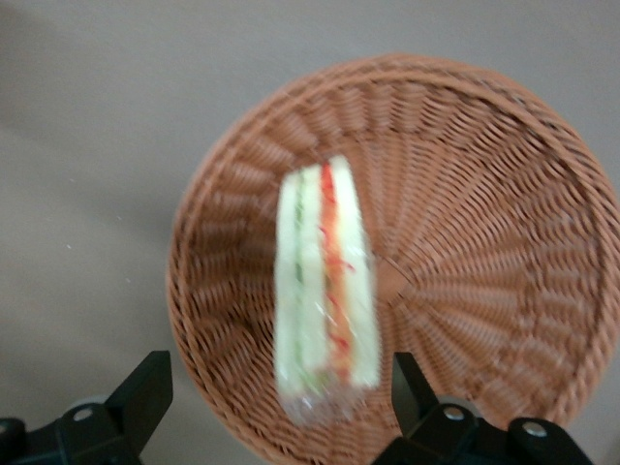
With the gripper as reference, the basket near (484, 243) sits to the right.
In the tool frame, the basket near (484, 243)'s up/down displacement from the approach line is 3.0 cm up.
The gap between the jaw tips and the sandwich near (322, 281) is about 4.6 cm.
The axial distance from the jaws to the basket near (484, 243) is 11.0 cm.
